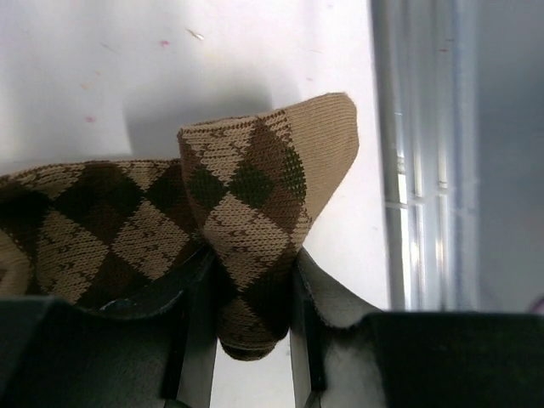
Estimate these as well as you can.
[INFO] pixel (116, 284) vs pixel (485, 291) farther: pixel (485, 291)
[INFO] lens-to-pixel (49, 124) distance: 116 millimetres
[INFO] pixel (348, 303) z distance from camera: 77 millimetres
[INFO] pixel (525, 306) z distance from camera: 345 millimetres
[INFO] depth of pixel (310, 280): 94 millimetres
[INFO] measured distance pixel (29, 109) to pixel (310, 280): 110 millimetres
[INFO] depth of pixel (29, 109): 113 millimetres
